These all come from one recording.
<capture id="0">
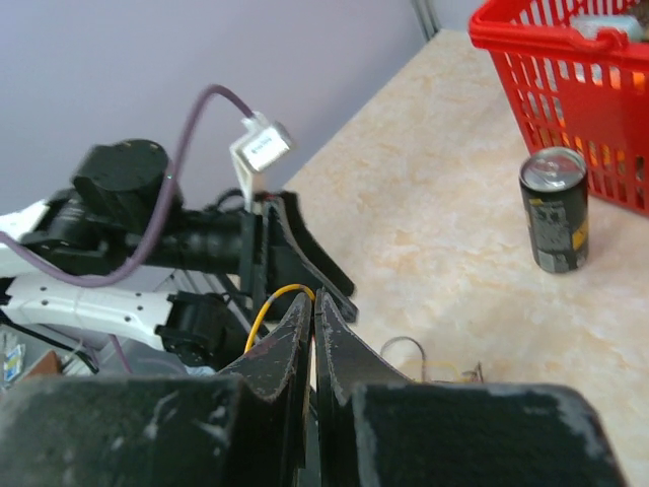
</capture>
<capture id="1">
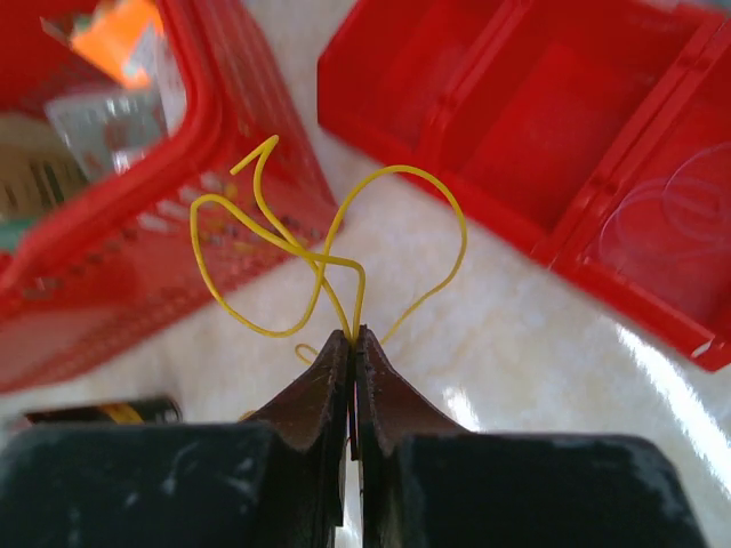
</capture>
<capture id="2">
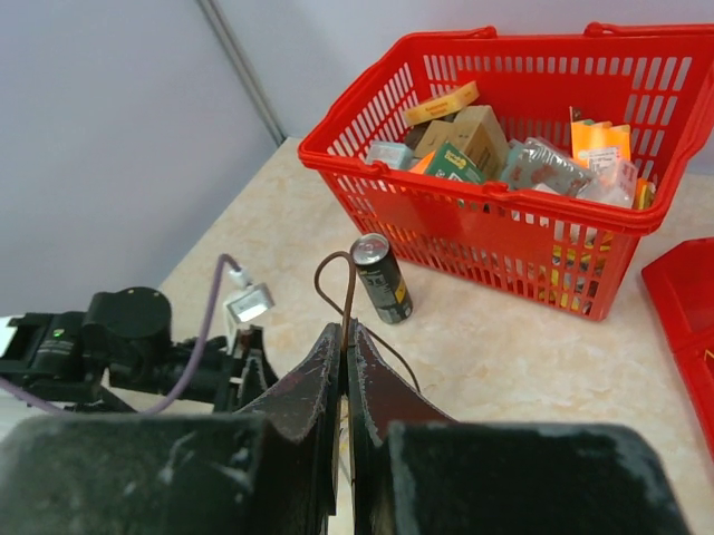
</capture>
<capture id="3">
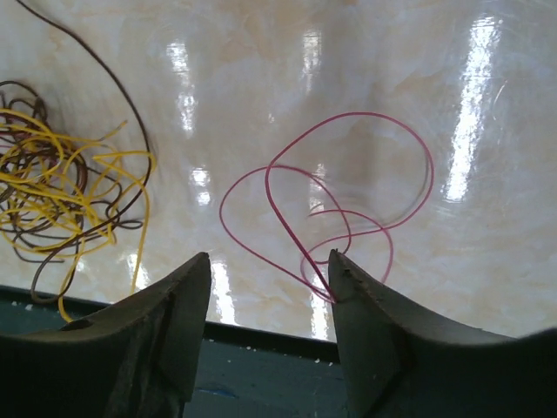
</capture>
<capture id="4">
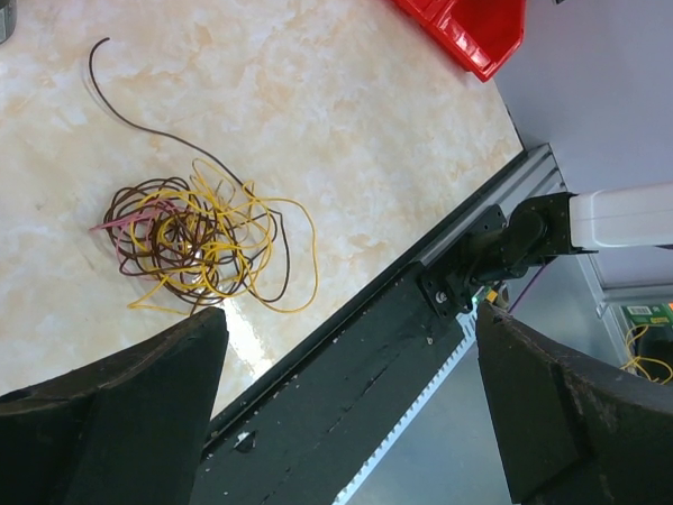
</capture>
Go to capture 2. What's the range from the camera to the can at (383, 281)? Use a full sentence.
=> The can at (383, 281) lies at roughly 0.589 m from the camera.
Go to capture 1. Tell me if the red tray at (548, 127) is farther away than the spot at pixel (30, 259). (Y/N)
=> Y
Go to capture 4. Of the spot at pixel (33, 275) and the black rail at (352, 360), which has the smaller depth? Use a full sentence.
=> Of the spot at pixel (33, 275) and the black rail at (352, 360), nearest the camera position is the spot at pixel (33, 275).
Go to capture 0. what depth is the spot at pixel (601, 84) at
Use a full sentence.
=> The spot at pixel (601, 84) lies at roughly 0.341 m from the camera.
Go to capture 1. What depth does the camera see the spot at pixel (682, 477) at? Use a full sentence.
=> The camera is separated from the spot at pixel (682, 477) by 0.306 m.
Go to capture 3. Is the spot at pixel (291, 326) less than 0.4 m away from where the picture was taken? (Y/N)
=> Y
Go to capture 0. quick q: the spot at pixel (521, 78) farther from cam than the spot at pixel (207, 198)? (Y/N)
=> N
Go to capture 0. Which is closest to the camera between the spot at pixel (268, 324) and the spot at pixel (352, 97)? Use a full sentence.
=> Of the spot at pixel (352, 97) and the spot at pixel (268, 324), the one nearer the lens is the spot at pixel (268, 324).
